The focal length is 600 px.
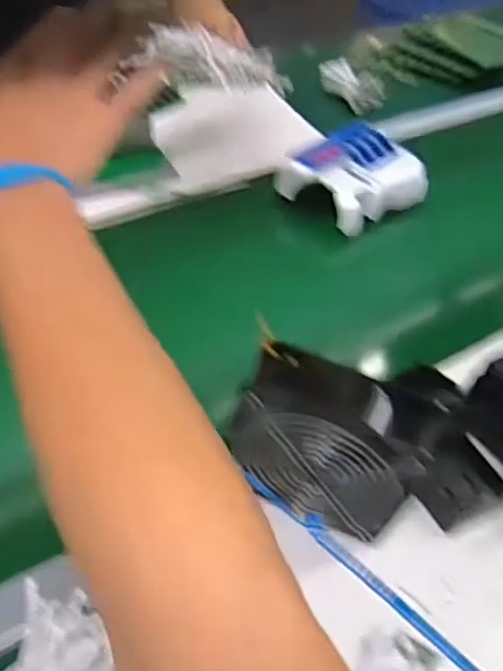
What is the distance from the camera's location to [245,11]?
2085 mm

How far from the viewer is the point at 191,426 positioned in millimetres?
193

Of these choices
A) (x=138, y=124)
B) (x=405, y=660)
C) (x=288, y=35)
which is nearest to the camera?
(x=405, y=660)

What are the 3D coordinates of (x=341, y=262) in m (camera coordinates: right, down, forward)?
(0.118, -0.095, 0.815)

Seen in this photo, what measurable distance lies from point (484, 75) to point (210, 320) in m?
0.72

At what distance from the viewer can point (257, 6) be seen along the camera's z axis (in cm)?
208.9

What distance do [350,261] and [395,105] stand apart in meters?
0.45

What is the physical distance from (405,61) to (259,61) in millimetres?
501

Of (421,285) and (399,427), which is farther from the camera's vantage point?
(421,285)

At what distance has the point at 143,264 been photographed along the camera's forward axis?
75.5 centimetres

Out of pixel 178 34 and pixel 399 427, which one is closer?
pixel 399 427

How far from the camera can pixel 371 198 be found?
0.81m

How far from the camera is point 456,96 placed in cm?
112.4

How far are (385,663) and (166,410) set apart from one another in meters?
0.36

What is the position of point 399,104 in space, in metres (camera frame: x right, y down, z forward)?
(0.261, -0.407, 1.119)

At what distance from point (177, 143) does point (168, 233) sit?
36.0cm

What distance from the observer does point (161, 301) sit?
769mm

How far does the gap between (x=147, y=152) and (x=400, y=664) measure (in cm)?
71.4

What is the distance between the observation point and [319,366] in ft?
1.51

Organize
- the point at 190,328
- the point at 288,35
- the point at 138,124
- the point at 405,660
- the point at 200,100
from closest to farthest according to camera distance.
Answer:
the point at 405,660 → the point at 190,328 → the point at 138,124 → the point at 200,100 → the point at 288,35

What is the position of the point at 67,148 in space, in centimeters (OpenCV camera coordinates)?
(-10.4, -10.4, 34.3)

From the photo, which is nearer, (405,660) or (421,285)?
(405,660)

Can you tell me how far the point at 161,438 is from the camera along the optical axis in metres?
0.19
